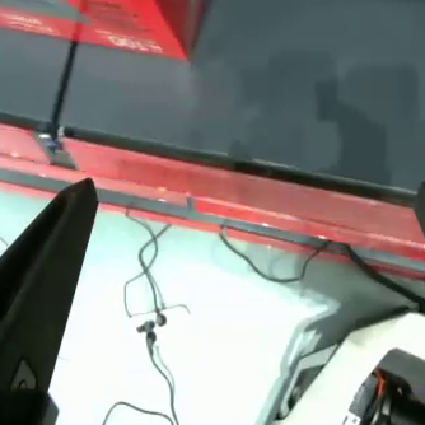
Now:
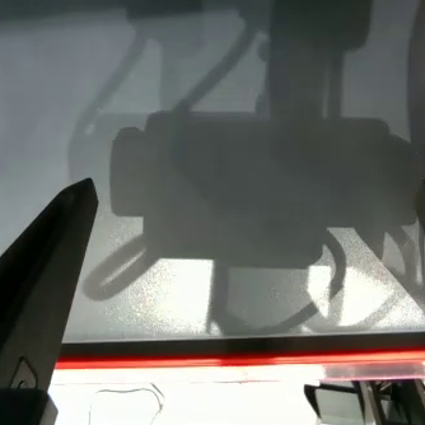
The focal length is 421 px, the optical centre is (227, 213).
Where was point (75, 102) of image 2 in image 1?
[367, 34]
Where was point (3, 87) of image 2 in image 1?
[327, 17]
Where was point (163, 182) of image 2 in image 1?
[406, 90]
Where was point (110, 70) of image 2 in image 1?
[393, 22]
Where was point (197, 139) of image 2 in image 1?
out of view
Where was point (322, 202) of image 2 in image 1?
out of view
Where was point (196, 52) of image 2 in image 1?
out of view
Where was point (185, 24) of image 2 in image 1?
out of view
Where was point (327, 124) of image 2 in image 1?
out of view
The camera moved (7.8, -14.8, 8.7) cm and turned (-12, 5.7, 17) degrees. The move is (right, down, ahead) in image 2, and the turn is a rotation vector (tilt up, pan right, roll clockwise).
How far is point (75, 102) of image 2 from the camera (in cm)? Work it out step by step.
Match in image 1: (367, 34)
Lens distortion: small
With the camera's turn undone = (367, 34) rotated by (12, -5.7, -17) degrees = (260, -108)
Disparity in y = -108 − 102 = -210 px
Pixels from centre = -108 − 213 = -321 px
Depth = (focal length × move down − pixels from centre × move ahead) ÷ disparity = (421 × (-14.8) − (-321) × 8.7) ÷ (-210) = (-6230.8 − (-2792.7)) ÷ (-210) = -3438.1 ÷ (-210) = 16.4 cm
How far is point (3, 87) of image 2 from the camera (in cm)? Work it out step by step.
Match in image 1: (327, 17)
Lens distortion: small
With the camera's turn undone = (327, 17) rotated by (12, -5.7, -17) degrees = (212, -117)
Disparity in x = 212 − 3 = 209 px
Pixels from centre = 212 − 227 = -15 px
Depth = (focal length × move right − pixels from centre × move ahead) ÷ disparity = (421 × 7.8 − (-15) × 8.7) ÷ 209 = (3283.8 − (-130.5)) ÷ 209 = 3414.3 ÷ 209 = 16.3 cm
